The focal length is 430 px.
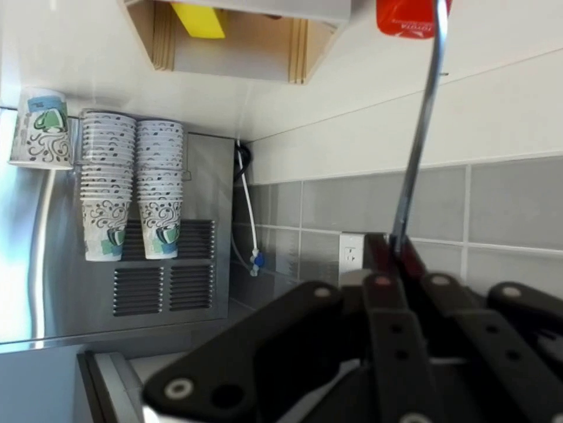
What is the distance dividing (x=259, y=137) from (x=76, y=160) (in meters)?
0.400

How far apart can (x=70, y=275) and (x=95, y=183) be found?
22.4 cm

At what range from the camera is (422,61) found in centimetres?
48.6

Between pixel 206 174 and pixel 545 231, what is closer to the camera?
pixel 545 231

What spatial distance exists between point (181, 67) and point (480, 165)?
0.371 m

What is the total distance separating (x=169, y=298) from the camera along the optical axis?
1026mm

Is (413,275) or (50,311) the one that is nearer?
(413,275)

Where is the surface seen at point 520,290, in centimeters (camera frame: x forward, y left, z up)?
(11.5, -6.6, -2.2)

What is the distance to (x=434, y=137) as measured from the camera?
58.7 cm

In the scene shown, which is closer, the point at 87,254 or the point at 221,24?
the point at 221,24

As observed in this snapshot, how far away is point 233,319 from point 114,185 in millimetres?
541

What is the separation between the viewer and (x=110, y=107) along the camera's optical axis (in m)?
0.805

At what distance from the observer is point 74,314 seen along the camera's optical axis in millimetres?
922

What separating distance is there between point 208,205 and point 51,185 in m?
0.336

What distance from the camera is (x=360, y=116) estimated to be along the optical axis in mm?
723

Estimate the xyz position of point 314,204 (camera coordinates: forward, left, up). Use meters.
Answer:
(0.866, -0.066, 0.015)

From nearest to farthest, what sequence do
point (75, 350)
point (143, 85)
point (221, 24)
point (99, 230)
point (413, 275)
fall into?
point (413, 275) → point (221, 24) → point (143, 85) → point (99, 230) → point (75, 350)

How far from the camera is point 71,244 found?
3.001 feet

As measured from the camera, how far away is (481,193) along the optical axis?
1.714 feet

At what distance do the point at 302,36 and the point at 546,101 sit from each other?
281mm

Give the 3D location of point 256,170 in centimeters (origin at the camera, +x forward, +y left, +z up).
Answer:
(110.0, 6.2, 10.4)

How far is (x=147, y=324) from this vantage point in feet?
3.286

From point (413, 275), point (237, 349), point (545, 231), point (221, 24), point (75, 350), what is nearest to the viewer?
point (237, 349)
